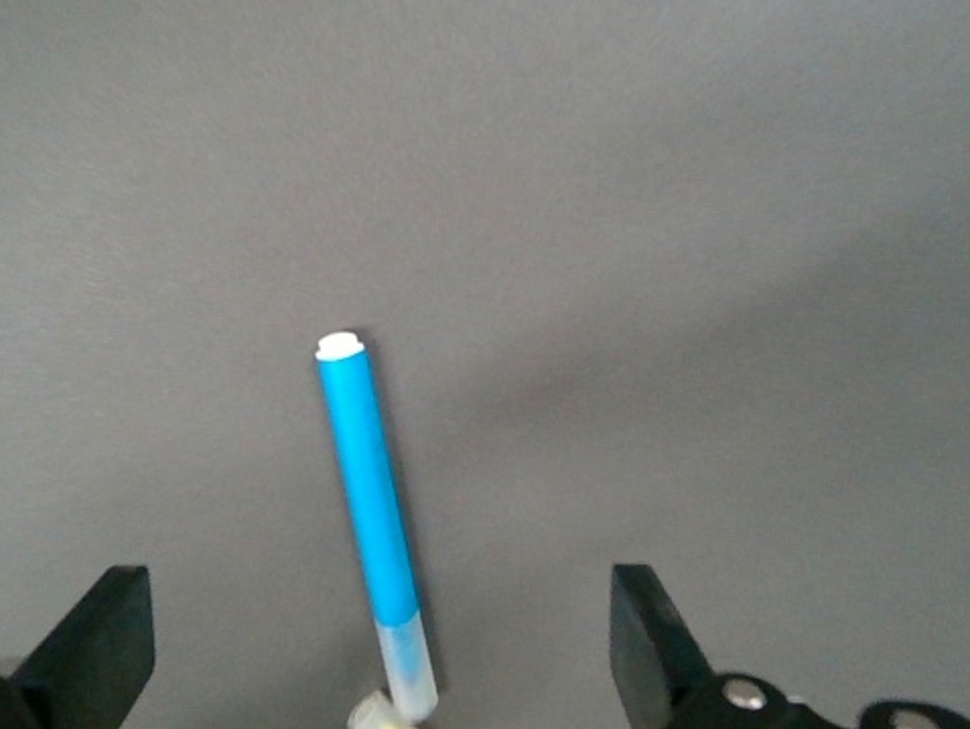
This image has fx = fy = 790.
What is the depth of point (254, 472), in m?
0.265
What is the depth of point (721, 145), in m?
0.246
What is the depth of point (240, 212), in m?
0.251
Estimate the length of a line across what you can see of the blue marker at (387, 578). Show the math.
Physical size ≈ 14.0 cm
Edges: (337, 333), (416, 721)
Size in the image = √((416 − 337)² + (721 − 333)²) = 396 px
